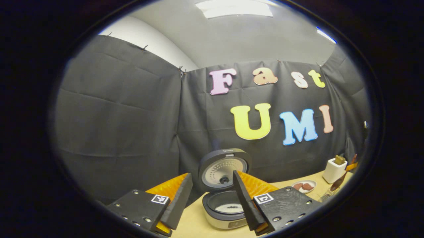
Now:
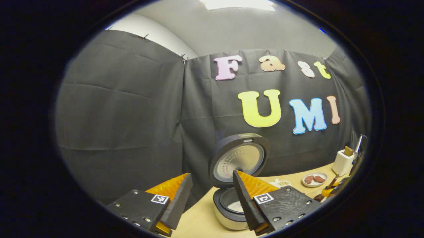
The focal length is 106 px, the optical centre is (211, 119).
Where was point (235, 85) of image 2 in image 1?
[228, 99]
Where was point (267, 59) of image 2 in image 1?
[260, 72]
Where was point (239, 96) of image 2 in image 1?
[231, 110]
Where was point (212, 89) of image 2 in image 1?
[206, 104]
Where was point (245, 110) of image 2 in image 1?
[237, 124]
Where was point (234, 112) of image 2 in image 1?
[226, 126]
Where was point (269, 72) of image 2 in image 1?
[262, 85]
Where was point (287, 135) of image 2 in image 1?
[276, 146]
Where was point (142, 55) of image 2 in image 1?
[142, 68]
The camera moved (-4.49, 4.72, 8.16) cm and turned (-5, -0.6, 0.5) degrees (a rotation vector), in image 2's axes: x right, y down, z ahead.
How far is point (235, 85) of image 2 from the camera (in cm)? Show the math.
In image 1: (228, 99)
Lens distortion: too large to triangulate
Estimated depth: about 94.0 cm
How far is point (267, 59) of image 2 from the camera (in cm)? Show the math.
In image 1: (260, 72)
Lens distortion: too large to triangulate
Estimated depth: about 87.2 cm
